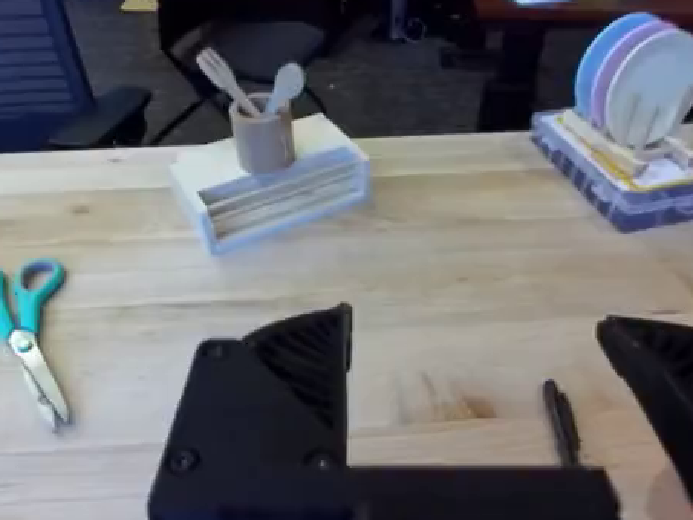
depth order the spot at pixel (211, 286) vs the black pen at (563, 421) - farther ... The spot at pixel (211, 286).
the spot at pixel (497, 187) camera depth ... 62.4 cm.
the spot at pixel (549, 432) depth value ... 40.4 cm.
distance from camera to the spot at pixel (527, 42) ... 146.0 cm.
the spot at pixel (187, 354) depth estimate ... 46.0 cm.
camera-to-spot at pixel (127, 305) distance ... 50.2 cm.
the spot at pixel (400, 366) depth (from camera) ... 44.8 cm.
